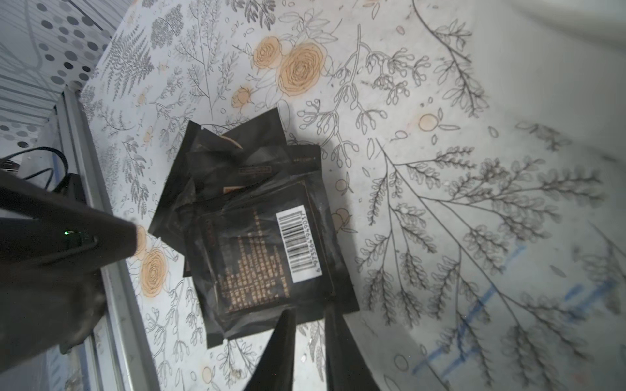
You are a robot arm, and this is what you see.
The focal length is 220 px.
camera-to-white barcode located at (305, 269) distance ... 115 millimeters
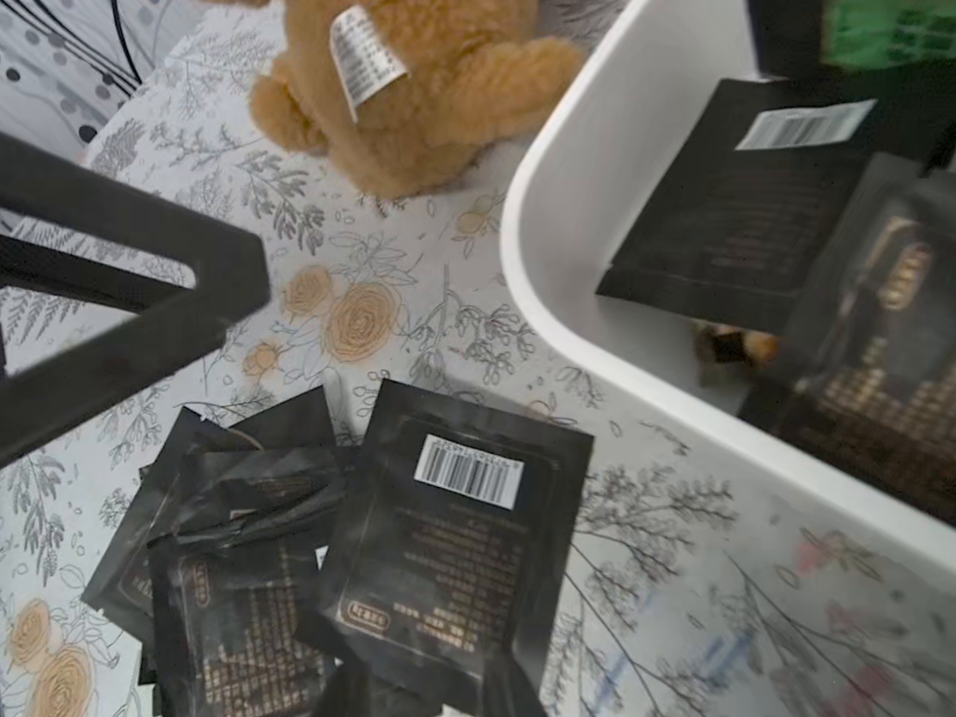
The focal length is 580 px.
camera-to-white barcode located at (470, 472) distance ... 201 millimeters
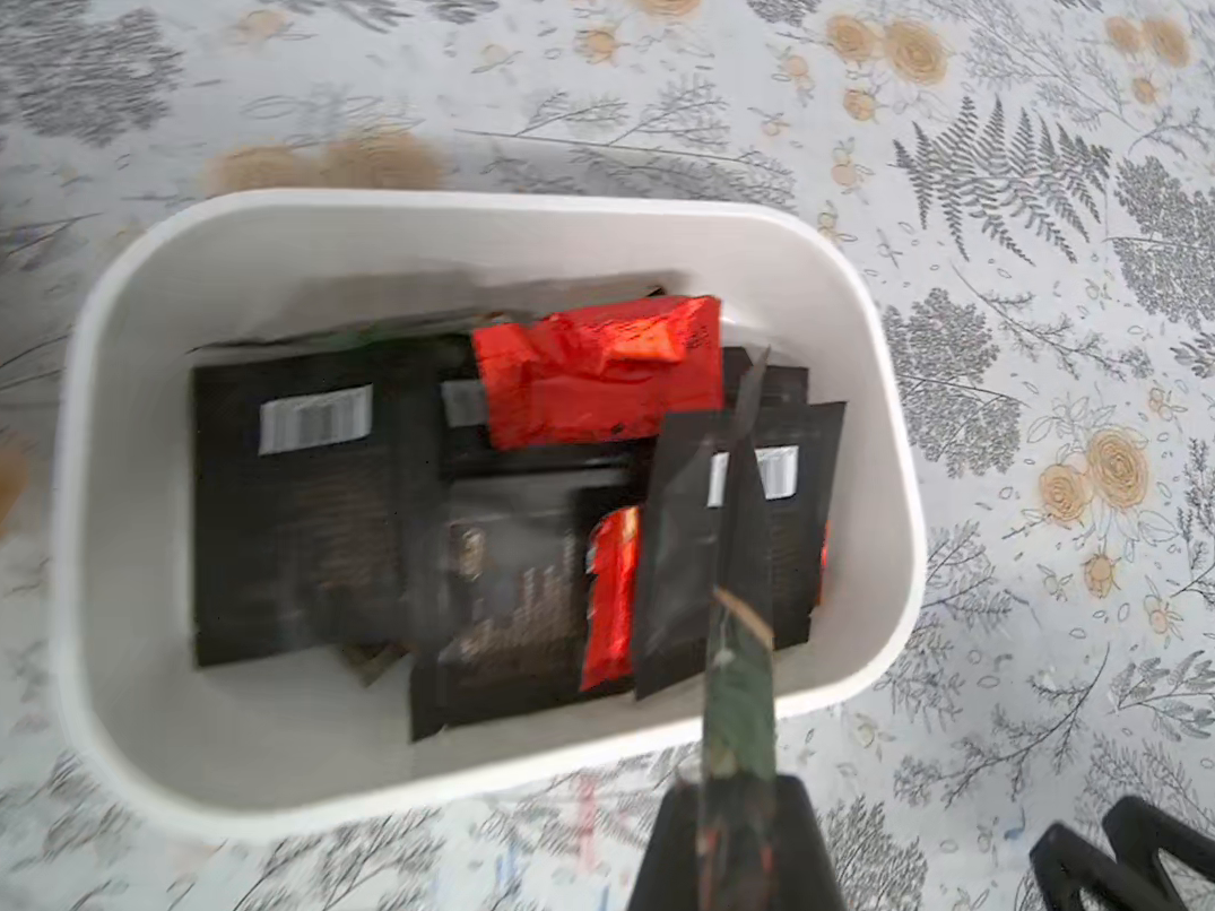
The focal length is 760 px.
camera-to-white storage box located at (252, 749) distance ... 221 millimeters
